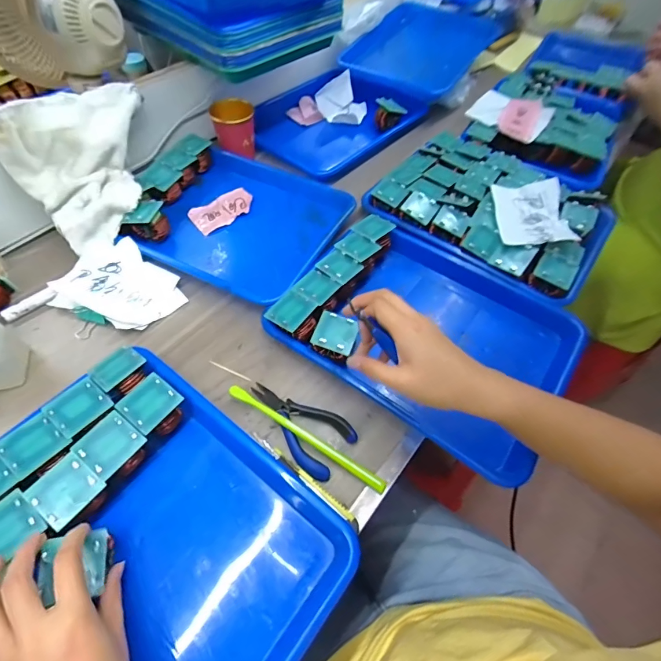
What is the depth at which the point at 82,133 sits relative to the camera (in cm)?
50.1

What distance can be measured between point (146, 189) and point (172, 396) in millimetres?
364

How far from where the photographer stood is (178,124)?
2.112 feet

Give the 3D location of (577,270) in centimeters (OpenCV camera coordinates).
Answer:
(32.9, -8.0, 50.9)

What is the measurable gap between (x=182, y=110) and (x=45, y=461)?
566mm

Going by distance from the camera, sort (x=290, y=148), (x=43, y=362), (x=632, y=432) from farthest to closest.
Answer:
(x=290, y=148) → (x=43, y=362) → (x=632, y=432)

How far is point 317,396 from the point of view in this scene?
1.416 ft

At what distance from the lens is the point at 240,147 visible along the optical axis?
0.661 metres

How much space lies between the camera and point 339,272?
0.473 metres

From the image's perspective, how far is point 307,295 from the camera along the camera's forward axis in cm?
44.8

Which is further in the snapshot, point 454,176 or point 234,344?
point 454,176

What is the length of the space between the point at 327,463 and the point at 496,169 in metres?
0.560

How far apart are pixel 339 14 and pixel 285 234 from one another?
40.7 centimetres

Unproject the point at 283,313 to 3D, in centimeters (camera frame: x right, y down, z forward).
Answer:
(-5.3, -2.0, 43.8)

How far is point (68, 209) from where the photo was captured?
20.09 inches

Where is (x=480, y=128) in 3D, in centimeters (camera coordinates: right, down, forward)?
(28.9, -38.8, 73.6)

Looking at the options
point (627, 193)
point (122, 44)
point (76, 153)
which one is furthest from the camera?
point (627, 193)

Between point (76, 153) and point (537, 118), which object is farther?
point (537, 118)

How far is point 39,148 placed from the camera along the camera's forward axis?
0.484 metres

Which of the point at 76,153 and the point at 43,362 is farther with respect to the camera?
the point at 76,153

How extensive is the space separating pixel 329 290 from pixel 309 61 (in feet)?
2.318

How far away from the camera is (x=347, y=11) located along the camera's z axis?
0.867m

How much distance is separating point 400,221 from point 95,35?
0.496 meters
